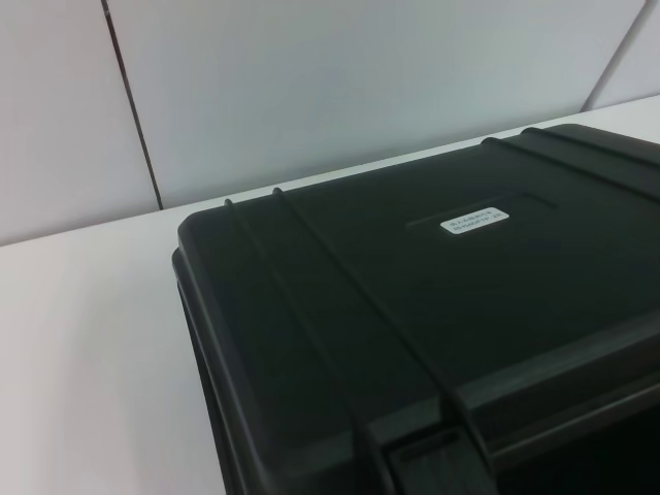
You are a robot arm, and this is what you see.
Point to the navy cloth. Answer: can't see any navy cloth
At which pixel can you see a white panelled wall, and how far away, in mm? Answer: (x=310, y=93), 432 millimeters
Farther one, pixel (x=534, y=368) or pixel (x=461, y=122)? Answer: pixel (x=461, y=122)
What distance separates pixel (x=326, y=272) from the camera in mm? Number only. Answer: 289
